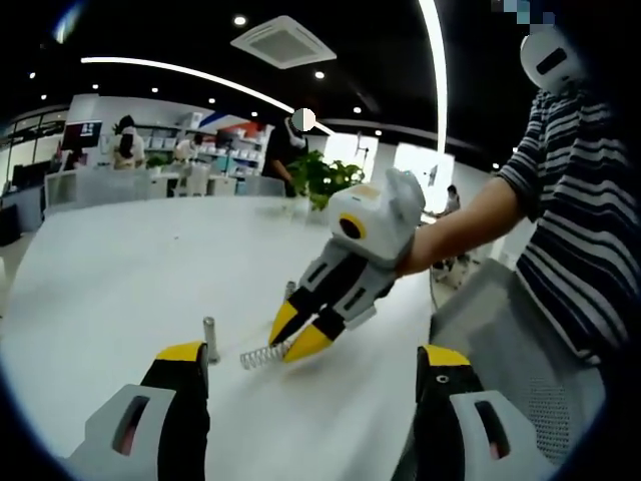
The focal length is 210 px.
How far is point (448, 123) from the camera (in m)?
2.910
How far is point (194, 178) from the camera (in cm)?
232.0
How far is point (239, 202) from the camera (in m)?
1.087
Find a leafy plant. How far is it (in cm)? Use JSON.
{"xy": [318, 179], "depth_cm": 90.1}
